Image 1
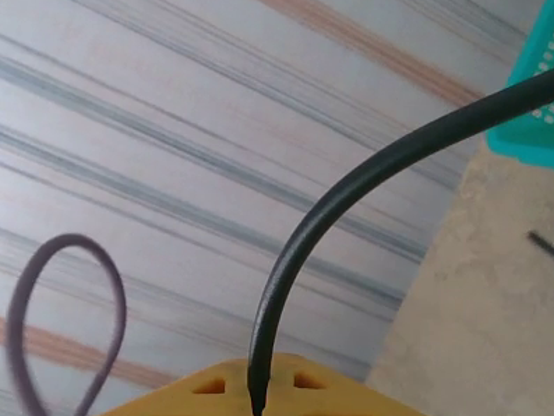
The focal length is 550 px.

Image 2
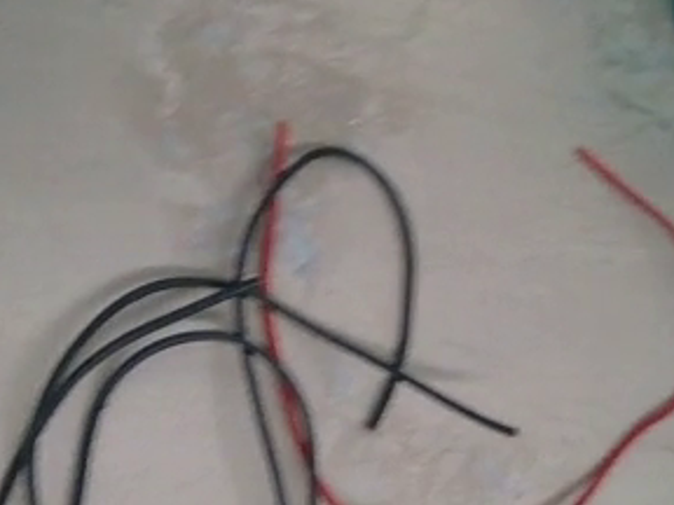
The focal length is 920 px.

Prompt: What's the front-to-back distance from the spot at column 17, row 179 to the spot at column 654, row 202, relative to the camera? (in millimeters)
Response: About 143 millimetres further away.

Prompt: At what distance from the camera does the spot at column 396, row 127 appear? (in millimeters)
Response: I'd estimate 330 millimetres.

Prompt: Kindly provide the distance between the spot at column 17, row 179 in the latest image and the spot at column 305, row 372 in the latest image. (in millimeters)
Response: Straight line: 107 millimetres.

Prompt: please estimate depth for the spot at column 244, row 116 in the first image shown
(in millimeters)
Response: It's about 699 millimetres away.

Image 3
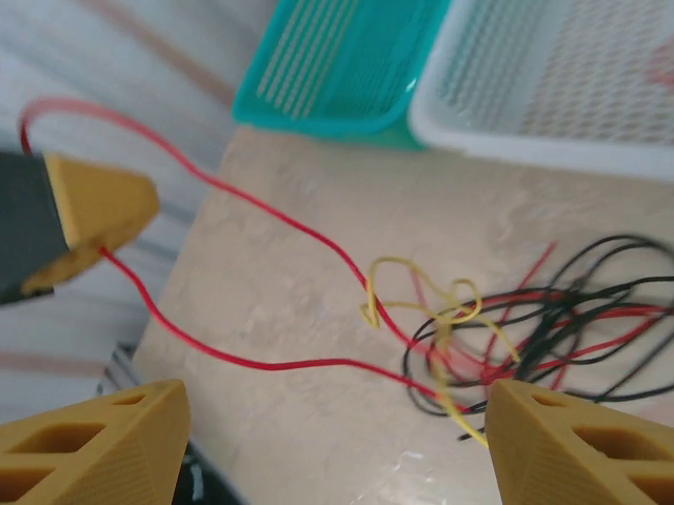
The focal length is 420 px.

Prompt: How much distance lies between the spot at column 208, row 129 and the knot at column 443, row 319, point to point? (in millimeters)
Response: My estimate is 560 millimetres.

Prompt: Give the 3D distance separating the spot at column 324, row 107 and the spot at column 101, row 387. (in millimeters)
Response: Looks like 592 millimetres.

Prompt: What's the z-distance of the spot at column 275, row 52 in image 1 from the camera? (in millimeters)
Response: Approximately 693 millimetres.

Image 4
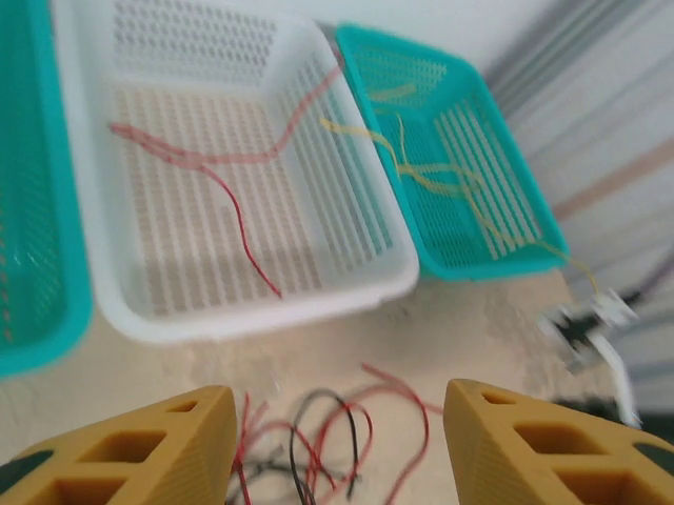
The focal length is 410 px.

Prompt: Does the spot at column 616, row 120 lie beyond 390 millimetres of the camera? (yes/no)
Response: Yes

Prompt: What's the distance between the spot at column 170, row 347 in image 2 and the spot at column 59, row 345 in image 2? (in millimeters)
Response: Around 33 millimetres.

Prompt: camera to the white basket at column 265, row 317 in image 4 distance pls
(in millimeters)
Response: Around 285 millimetres.

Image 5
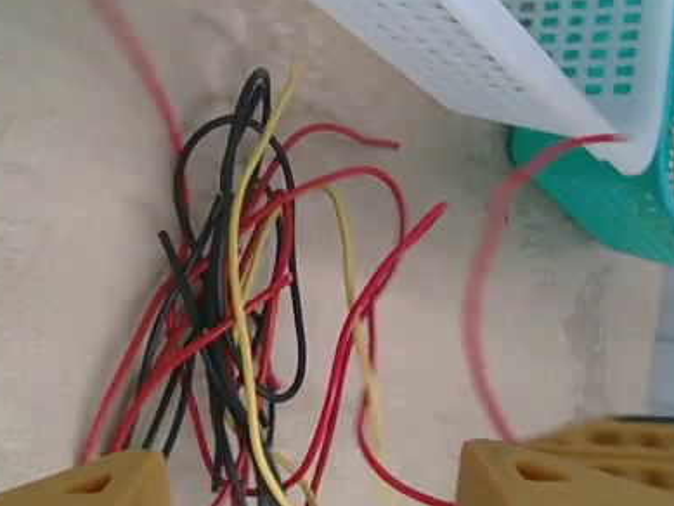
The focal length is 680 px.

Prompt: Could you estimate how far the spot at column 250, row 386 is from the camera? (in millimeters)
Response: 235 millimetres, roughly.

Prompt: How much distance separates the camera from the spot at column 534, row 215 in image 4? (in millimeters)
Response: It's about 550 millimetres away.

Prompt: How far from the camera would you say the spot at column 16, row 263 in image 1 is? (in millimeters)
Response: About 663 millimetres.

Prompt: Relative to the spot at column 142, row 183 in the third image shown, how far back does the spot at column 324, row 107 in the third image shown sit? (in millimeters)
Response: My estimate is 383 millimetres.

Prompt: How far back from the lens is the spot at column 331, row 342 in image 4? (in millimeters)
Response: I'd say 423 millimetres.

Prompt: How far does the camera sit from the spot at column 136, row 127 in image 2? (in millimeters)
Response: It's about 275 millimetres away.

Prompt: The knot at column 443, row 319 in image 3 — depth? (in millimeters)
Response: Approximately 363 millimetres.

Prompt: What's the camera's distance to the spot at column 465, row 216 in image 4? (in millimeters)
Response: Somewhere near 614 millimetres.

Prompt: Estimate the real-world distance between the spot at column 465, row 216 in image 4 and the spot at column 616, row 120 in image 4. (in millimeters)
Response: Roughly 314 millimetres.

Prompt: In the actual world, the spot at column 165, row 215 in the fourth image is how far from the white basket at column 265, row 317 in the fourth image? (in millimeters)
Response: My estimate is 172 millimetres.

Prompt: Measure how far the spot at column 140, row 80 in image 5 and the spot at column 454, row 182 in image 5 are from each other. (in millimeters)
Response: 219 millimetres or so.

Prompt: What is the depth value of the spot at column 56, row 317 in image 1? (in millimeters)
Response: I'd estimate 690 millimetres.

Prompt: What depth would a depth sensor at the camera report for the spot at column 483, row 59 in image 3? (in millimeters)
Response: It's roughly 354 millimetres from the lens.

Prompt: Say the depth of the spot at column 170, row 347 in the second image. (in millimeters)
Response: That's 266 millimetres.

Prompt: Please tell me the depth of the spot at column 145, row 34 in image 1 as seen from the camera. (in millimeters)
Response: The camera is 647 millimetres from the spot at column 145, row 34 in image 1.

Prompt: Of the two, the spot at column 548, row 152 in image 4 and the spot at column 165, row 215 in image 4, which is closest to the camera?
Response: Looks like the spot at column 165, row 215 in image 4.

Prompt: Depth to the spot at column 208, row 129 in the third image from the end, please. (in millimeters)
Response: 733 millimetres or so.

